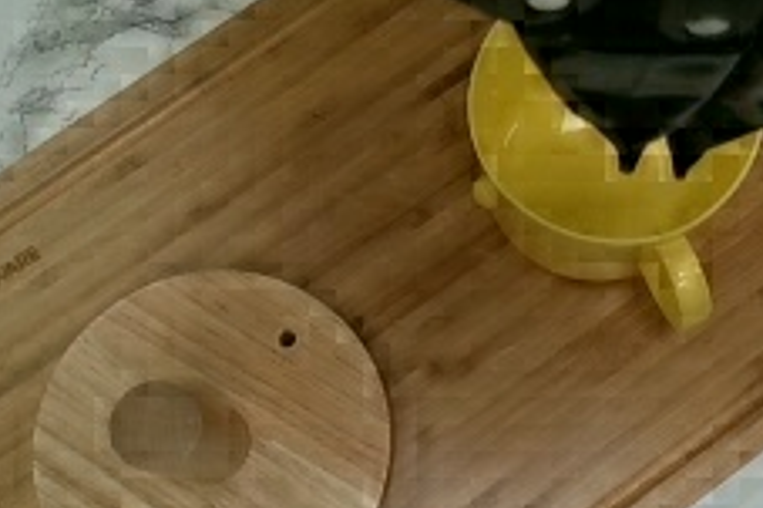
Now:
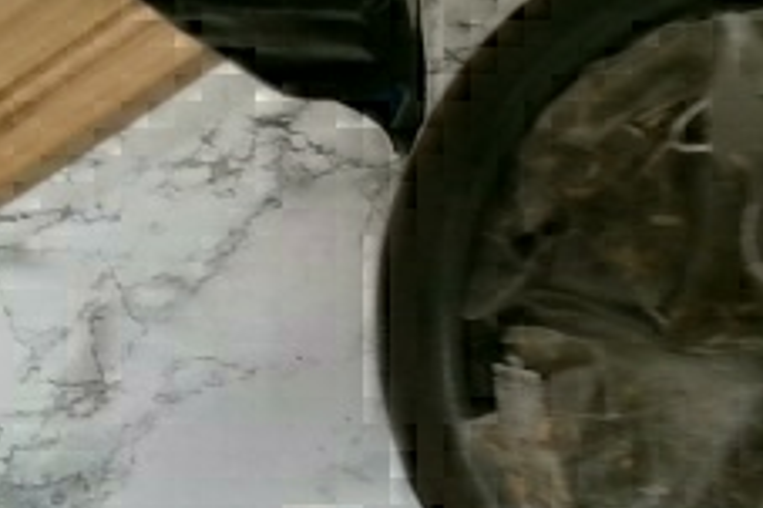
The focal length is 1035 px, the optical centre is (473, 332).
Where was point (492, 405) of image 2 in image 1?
out of view
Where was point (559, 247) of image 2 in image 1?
out of view
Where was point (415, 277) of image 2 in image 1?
out of view
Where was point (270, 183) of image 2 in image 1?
out of view
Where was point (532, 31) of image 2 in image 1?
out of view
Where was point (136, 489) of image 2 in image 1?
out of view
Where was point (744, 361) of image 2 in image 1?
out of view
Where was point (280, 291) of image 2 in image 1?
out of view
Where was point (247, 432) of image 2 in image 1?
out of view
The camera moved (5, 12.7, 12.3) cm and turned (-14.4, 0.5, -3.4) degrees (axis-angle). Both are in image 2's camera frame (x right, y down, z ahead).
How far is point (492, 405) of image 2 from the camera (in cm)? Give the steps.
Same point in image 1: out of view, so can't triangulate
Depth: about 19.1 cm
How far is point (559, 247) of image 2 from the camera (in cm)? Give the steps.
Same point in image 1: out of view, so can't triangulate
Depth: about 20.3 cm
